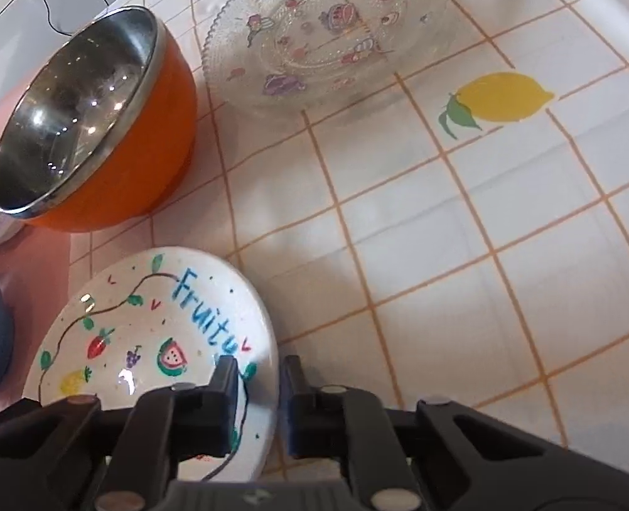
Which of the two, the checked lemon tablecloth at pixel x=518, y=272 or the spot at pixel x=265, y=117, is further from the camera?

The spot at pixel x=265, y=117.

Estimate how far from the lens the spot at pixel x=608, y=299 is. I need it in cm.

13.7 centimeters.

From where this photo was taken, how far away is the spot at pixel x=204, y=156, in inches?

9.6 inches.

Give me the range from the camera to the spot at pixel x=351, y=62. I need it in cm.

22.4 centimeters.

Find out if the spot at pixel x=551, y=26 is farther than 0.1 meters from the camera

Yes.

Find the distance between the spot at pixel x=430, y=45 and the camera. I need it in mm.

209 millimeters.

